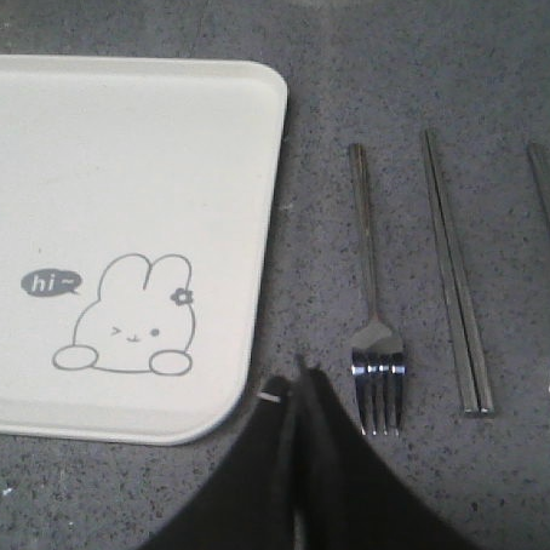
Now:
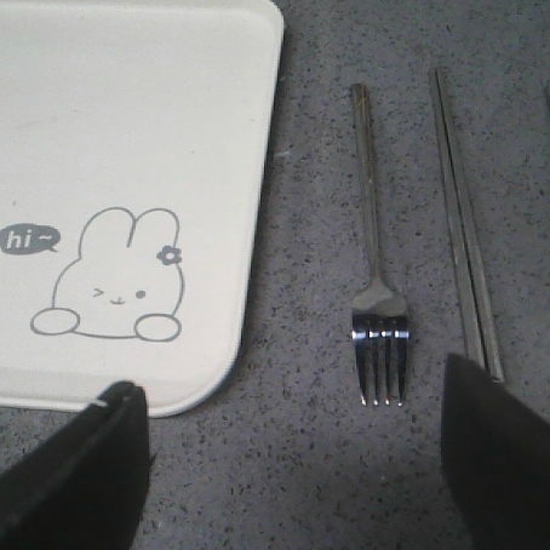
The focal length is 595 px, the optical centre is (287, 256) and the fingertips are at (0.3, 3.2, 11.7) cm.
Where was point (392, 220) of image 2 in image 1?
[388, 264]
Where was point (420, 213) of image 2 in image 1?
[414, 258]
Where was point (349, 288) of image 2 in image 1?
[349, 326]
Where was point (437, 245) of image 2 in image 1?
[430, 287]
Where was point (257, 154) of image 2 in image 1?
[263, 206]
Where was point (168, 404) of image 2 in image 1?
[181, 432]
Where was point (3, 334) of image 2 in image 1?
[27, 370]
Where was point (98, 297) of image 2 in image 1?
[116, 335]
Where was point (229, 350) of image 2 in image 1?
[237, 384]
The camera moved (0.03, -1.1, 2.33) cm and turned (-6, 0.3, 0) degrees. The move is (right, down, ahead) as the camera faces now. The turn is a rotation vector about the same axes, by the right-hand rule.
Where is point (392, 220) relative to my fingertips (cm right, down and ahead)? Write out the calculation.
In image 1: (388, 264)
Lens distortion: small
Without the rotation = (388, 264) rotated by (6, -0.3, 0) degrees = (385, 202)
Parallax in y = 202 − 220 = -18 px
Pixels from centre = 202 − 256 = -54 px
Depth = (focal length × move down − pixels from centre × move ahead) ÷ parallax = (595 × (-1.1) − (-54) × 2.33) ÷ (-18) = (-654.5 − (-125.82)) ÷ (-18) = -528.68 ÷ (-18) = 29.4 cm
Right of the camera = (x − centre x) × depth ÷ focal length = (392 − 287) × 29.4 ÷ 595 = 5.2 cm
Down from the camera = (y − centre y) × depth ÷ focal length = (220 − 256) × 29.4 ÷ 595 = -1.8 cm
Offset = (right, down, depth) − fingertips = (5.2, -1.8, 29.4) − (0.3, 3.2, 11.7) = (4.9, -5.0, 17.7) cm
Would closing now pinch that exact spot? no
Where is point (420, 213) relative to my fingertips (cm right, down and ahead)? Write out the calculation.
In image 1: (414, 258)
Lens distortion: small
Without the rotation = (414, 258) rotated by (6, -0.3, 0) degrees = (411, 196)
Parallax in y = 196 − 213 = -17 px
Pixels from centre = 196 − 256 = -60 px
Depth = (focal length × move down − pixels from centre × move ahead) ÷ parallax = (595 × (-1.1) − (-60) × 2.33) ÷ (-17) = (-654.5 − (-139.8)) ÷ (-17) = -514.7 ÷ (-17) = 30.3 cm
Right of the camera = (x − centre x) × depth ÷ focal length = (420 − 287) × 30.3 ÷ 595 = 6.8 cm
Down from the camera = (y − centre y) × depth ÷ focal length = (213 − 256) × 30.3 ÷ 595 = -2.2 cm
Offset = (right, down, depth) − fingertips = (6.8, -2.2, 30.3) − (0.3, 3.2, 11.7) = (6.5, -5.4, 18.6) cm
Would closing now pinch that exact spot? no
